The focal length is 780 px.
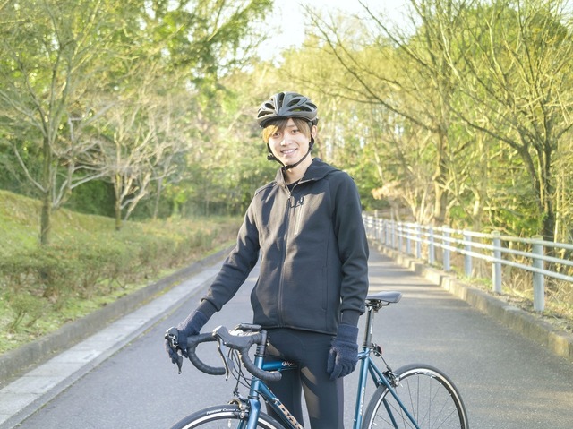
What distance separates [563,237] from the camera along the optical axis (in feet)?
49.1

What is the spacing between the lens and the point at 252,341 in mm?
2811

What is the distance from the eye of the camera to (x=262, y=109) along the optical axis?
3182 millimetres

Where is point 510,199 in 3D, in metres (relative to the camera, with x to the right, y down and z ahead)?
(7.54, -0.51, 26.28)

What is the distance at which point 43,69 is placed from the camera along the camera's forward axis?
12.9 metres

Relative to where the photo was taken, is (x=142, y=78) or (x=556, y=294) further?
(x=142, y=78)

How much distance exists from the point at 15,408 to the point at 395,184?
99.9 feet

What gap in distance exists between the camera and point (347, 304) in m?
2.98

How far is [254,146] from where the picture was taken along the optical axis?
47.1 meters

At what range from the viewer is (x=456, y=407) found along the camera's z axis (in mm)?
3881

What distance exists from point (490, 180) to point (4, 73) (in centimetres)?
1620

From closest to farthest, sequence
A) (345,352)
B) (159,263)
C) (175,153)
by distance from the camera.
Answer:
(345,352) < (159,263) < (175,153)

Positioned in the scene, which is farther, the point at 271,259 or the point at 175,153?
the point at 175,153

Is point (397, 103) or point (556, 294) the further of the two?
point (397, 103)

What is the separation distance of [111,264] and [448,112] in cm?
999

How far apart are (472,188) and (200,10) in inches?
363

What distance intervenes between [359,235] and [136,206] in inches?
1264

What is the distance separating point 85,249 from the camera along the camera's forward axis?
11.3 meters

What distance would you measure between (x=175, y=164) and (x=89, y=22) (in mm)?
17400

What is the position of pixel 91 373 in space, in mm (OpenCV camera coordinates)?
(-1820, 1481, 7309)

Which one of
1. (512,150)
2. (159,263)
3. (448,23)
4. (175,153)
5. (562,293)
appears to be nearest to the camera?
(562,293)

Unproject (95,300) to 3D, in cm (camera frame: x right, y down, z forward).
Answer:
(-277, 125, 1134)

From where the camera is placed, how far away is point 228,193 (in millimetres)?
46375
